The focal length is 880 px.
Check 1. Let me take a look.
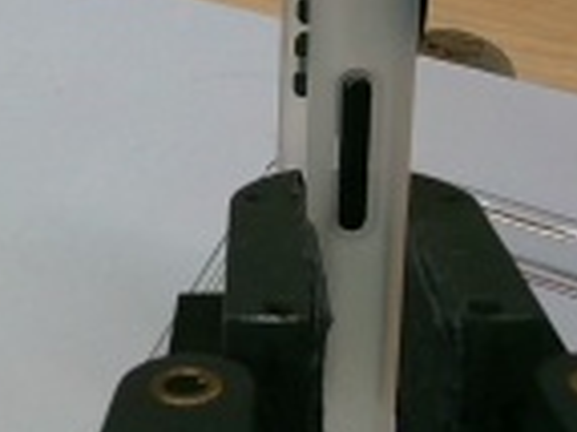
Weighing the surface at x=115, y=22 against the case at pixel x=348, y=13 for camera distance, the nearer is the case at pixel x=348, y=13.
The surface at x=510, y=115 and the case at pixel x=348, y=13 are 0.210 metres apart.
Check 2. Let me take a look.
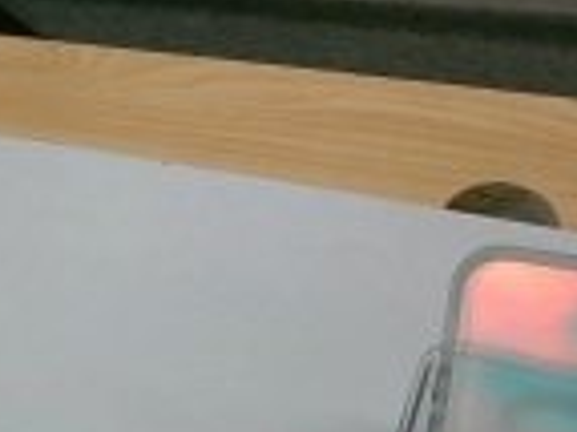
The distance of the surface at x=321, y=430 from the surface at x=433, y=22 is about 1.239 metres.
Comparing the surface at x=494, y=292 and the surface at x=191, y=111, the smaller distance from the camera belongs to the surface at x=494, y=292.
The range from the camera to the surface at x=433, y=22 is 1.452 metres.
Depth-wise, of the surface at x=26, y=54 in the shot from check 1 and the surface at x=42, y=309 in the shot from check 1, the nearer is the surface at x=42, y=309 in the shot from check 1.
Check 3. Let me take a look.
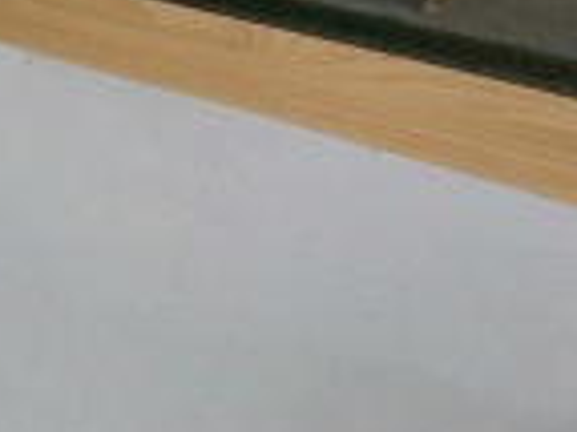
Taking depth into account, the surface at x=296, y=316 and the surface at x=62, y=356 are 0.092 metres apart.
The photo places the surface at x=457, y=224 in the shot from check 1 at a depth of 0.093 metres.
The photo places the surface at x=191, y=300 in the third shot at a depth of 0.353 metres.
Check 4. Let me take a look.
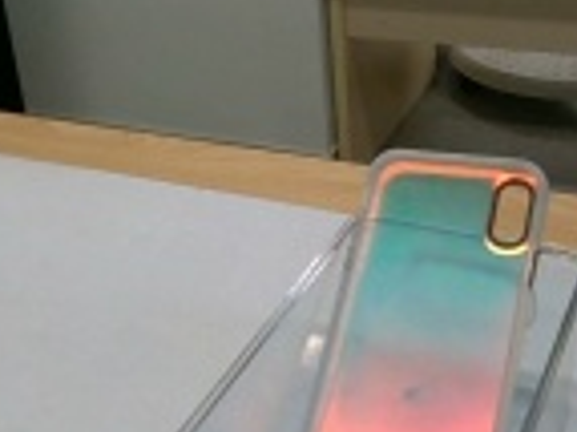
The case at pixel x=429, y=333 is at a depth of 0.335 metres.
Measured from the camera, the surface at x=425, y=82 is 2.099 metres away.
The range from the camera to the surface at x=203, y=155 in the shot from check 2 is 0.427 metres.
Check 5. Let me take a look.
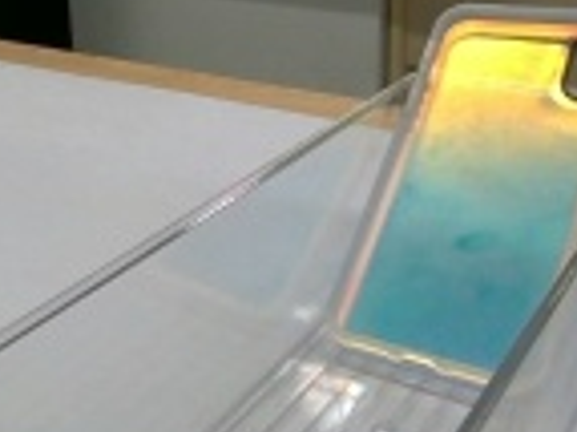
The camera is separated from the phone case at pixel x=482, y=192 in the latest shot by 0.307 metres.
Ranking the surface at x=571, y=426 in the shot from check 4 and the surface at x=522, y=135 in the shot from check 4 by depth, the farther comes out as the surface at x=522, y=135 in the shot from check 4.
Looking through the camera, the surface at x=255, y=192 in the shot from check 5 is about 0.257 metres away.
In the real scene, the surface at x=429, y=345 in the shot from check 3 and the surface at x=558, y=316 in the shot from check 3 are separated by 0.051 metres, point to point.
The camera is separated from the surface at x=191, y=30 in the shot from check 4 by 1.720 metres.
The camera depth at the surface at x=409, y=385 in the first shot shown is 0.086 metres.
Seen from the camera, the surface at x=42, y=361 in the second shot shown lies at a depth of 0.335 metres.
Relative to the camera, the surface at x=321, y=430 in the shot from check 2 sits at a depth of 0.299 metres.
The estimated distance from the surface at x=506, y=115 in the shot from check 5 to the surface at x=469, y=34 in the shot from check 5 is 0.040 metres.
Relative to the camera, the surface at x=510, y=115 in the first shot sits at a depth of 0.265 metres.
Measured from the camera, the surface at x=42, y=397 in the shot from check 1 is 0.219 metres away.
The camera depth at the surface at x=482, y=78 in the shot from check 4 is 2.001 metres.
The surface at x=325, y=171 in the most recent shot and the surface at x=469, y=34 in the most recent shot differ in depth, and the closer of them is the surface at x=325, y=171 in the most recent shot.
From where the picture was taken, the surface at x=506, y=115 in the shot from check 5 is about 0.318 metres away.
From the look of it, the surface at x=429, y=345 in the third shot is 0.330 metres from the camera.
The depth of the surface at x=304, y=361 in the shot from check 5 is 0.293 metres.
